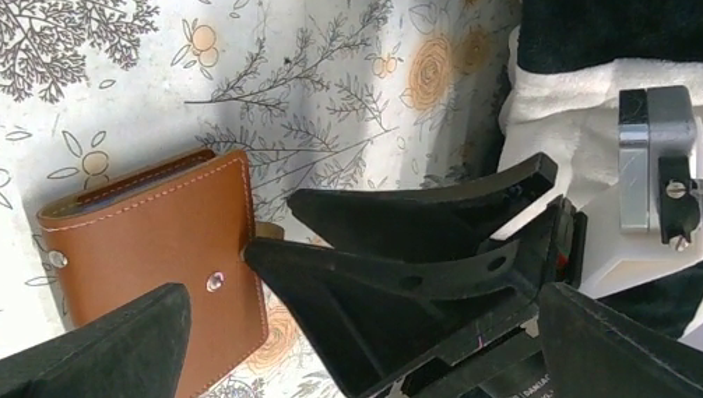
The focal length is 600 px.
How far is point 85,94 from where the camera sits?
205mm

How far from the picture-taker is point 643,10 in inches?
10.25

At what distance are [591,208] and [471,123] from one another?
177 millimetres

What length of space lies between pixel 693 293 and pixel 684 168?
0.23m

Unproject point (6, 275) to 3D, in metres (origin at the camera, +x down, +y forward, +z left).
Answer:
(0.026, 0.207, 0.117)

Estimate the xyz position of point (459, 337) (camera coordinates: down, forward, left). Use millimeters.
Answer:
(49, 210, -38)

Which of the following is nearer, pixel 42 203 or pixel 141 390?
pixel 141 390

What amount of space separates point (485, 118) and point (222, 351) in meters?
0.24

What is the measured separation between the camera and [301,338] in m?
0.34

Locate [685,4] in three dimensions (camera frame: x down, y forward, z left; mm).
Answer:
(-83, 252, -144)

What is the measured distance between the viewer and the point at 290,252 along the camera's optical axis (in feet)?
0.80

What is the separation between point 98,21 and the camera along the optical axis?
200 millimetres

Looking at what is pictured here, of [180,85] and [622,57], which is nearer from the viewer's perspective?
[180,85]

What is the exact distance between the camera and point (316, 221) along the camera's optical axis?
28.9cm

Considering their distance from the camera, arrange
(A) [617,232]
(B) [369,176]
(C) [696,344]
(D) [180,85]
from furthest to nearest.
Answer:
1. (C) [696,344]
2. (B) [369,176]
3. (D) [180,85]
4. (A) [617,232]

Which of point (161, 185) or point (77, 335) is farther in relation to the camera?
point (161, 185)

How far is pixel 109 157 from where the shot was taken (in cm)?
22.0

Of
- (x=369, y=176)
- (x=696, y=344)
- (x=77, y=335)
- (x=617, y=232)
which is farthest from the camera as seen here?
(x=696, y=344)

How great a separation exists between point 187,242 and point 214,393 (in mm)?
109

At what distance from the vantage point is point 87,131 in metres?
0.21

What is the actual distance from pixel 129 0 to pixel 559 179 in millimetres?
247

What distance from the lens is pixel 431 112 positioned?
0.36 meters

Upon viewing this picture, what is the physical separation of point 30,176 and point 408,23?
0.20 m
